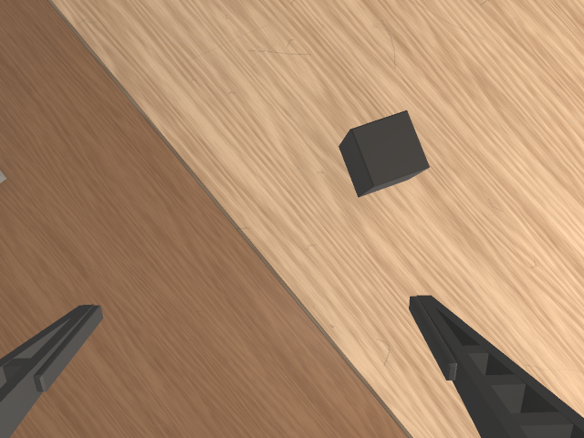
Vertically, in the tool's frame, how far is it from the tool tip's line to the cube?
Up by 28 millimetres

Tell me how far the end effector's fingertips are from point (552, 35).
Approx. 277 millimetres

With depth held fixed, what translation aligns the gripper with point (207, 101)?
Left by 38 millimetres, then up by 53 millimetres

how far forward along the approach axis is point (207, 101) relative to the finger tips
Approx. 147 millimetres

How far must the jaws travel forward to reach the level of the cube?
Approx. 106 millimetres

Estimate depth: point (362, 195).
Approx. 242 millimetres

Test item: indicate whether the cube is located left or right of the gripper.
Right

